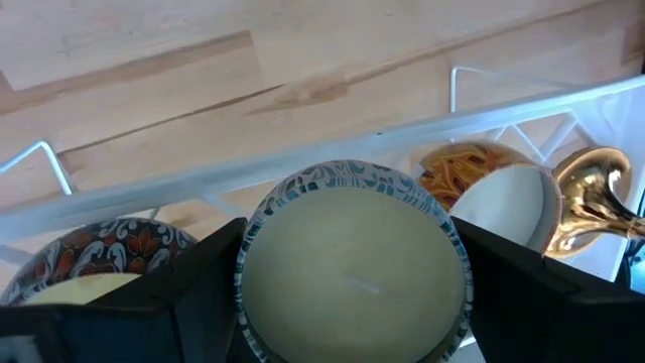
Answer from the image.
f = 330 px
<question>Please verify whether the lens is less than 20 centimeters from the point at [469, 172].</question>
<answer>Yes</answer>
